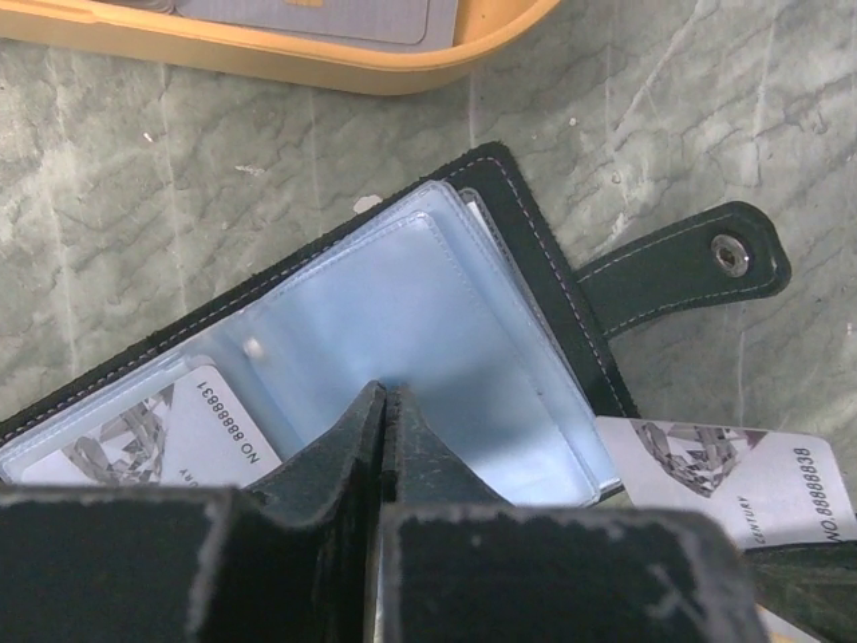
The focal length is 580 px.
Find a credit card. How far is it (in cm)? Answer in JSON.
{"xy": [723, 469], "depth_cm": 12.7}
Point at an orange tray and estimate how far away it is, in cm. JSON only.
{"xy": [249, 46], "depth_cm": 10.4}
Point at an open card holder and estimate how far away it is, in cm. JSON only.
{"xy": [437, 308], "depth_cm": 14.3}
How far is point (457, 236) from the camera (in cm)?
13.9
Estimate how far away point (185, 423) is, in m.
0.141
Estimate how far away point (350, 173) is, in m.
0.142
